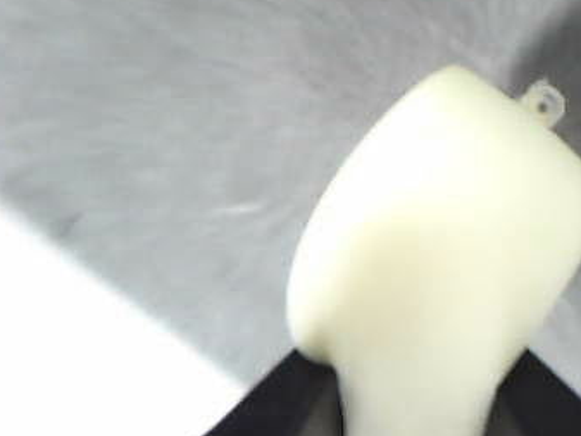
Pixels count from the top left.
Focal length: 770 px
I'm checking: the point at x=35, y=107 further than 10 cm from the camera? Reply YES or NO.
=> YES
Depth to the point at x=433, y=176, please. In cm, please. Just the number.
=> 9.8
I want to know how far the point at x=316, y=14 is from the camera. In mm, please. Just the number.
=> 171
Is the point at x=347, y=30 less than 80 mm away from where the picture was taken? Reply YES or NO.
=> NO
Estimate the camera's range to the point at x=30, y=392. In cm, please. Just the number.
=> 23.1
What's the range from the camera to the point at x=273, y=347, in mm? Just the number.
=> 200
